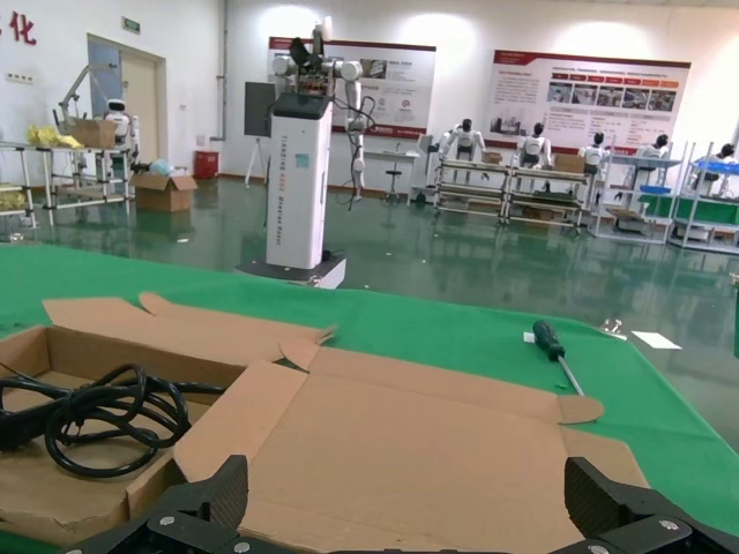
Is pixel (641, 251) more remote from the camera than pixel (527, 186)?
no
Find the distance between pixel (174, 239) and the camera. (in m)
4.00 m
Work out how far pixel (562, 290) is from the camera's viewpoint. (in m)
3.60 m
